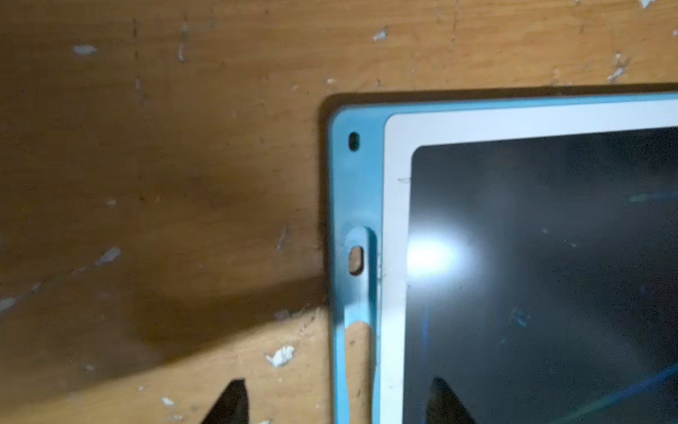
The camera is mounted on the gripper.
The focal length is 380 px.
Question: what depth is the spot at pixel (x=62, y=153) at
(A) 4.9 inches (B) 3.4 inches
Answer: B

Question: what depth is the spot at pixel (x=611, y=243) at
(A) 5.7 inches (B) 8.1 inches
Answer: A

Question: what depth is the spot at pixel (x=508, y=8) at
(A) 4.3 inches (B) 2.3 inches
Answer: A

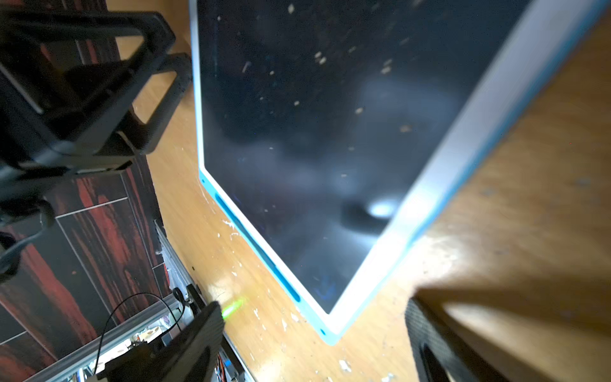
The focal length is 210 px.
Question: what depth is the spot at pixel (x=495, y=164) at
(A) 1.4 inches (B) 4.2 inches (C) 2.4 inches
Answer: C

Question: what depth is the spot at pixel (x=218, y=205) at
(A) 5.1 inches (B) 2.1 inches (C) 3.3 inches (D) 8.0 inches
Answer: D

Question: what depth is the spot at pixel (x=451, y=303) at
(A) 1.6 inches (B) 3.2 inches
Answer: B

